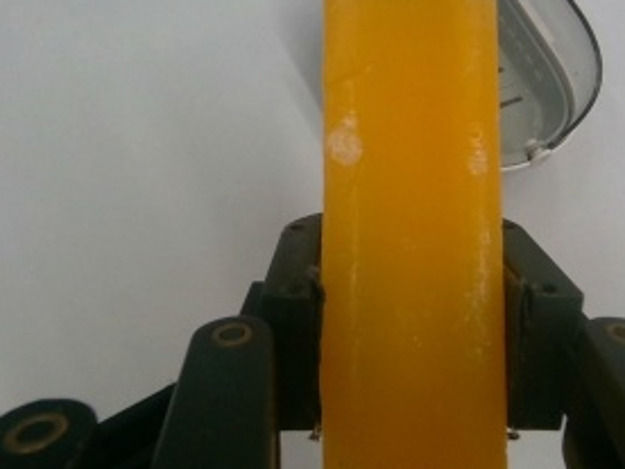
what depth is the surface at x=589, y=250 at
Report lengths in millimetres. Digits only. 224
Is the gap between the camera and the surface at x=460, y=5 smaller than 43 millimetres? no
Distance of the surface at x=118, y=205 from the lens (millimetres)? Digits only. 233
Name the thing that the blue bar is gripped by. The bar is orange-yellow, not blue; dark gripper jaws hold it.
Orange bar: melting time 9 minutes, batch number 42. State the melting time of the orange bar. 9 minutes
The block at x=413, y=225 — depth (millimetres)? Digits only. 80
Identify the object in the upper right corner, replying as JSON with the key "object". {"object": "rounded container with a clear, dark-edged rim"}
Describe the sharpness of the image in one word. Soft
